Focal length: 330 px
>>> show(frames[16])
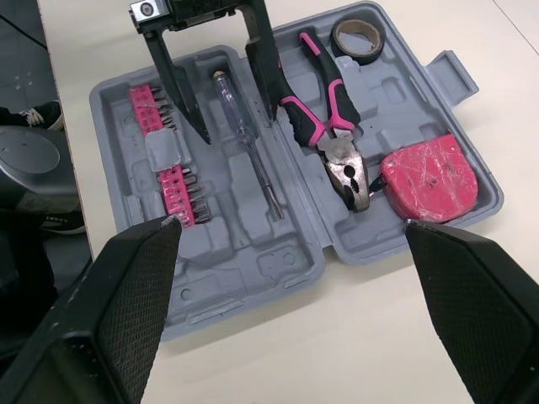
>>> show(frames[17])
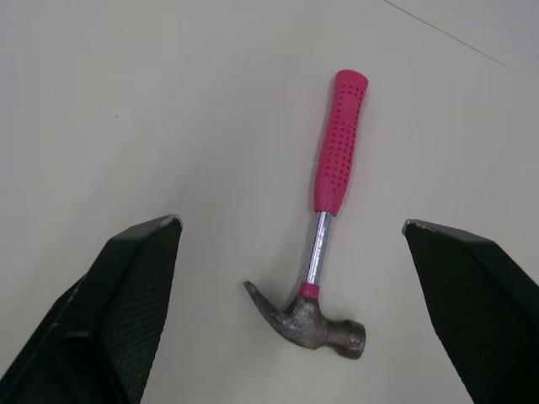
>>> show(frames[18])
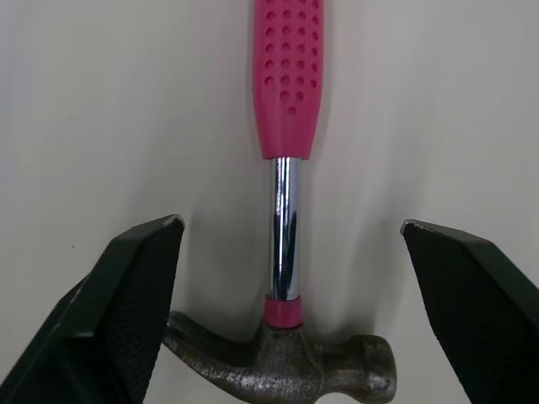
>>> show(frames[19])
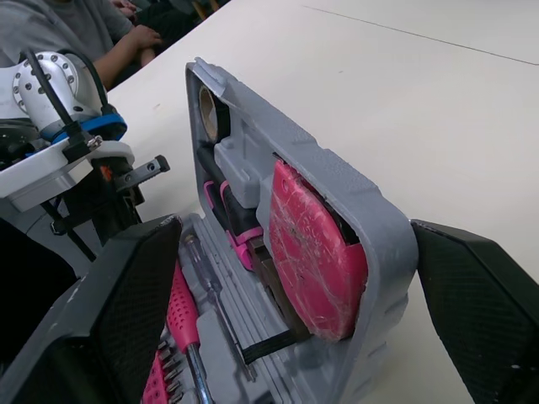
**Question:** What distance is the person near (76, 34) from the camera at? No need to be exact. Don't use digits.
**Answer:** Ninety-seven centimetres

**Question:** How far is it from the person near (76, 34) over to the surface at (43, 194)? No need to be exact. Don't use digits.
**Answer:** One hundred two centimetres

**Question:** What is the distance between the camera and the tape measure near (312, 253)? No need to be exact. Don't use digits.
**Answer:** Ten centimetres

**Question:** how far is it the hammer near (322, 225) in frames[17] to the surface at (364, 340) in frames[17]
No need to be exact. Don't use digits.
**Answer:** Seven centimetres

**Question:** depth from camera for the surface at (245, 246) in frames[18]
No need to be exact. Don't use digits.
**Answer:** Eleven centimetres

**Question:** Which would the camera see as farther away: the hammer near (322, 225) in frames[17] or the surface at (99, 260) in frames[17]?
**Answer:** The hammer near (322, 225) in frames[17]

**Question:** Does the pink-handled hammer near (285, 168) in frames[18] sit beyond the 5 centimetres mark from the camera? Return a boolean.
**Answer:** True

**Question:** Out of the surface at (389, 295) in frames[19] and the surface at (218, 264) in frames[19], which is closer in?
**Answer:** The surface at (389, 295) in frames[19]

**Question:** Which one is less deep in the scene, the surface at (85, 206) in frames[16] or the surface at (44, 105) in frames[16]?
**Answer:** The surface at (85, 206) in frames[16]

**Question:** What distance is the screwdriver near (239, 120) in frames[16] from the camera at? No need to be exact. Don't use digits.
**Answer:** Twenty-four centimetres

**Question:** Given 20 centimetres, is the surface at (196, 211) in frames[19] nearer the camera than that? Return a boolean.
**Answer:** False

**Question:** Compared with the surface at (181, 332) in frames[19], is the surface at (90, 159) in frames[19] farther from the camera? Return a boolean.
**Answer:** True

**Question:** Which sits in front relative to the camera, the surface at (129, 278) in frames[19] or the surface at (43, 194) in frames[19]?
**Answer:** The surface at (129, 278) in frames[19]

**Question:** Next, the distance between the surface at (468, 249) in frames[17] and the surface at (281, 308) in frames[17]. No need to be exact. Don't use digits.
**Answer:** Thirteen centimetres

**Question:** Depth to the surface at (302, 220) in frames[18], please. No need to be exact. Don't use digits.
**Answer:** Eleven centimetres

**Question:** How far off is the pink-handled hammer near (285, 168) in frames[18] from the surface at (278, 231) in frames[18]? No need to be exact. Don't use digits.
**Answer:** Two centimetres

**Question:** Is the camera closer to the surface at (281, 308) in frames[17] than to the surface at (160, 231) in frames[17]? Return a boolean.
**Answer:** False

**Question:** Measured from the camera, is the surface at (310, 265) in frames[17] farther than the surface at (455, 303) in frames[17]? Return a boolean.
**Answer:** True

